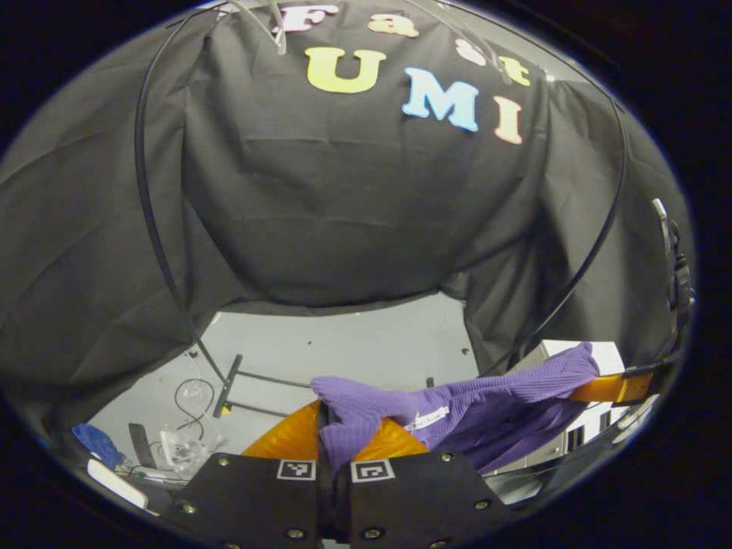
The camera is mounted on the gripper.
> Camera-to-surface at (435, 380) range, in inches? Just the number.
39.0
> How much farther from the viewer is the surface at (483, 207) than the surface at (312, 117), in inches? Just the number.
11.8
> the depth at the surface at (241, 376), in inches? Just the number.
33.5
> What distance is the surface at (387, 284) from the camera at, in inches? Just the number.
48.8
